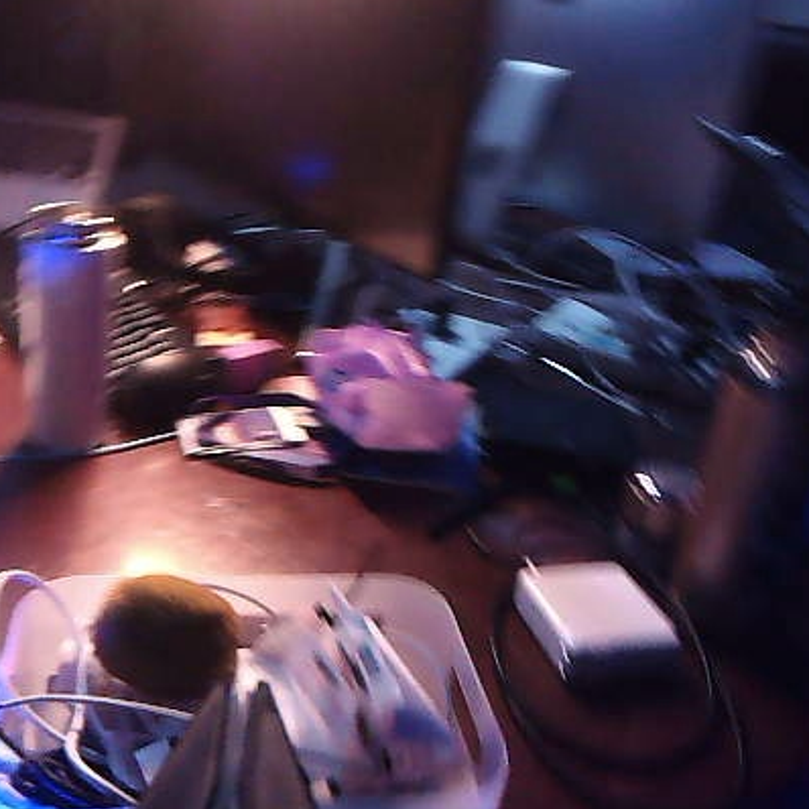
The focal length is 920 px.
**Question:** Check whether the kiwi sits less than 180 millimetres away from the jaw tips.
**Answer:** no

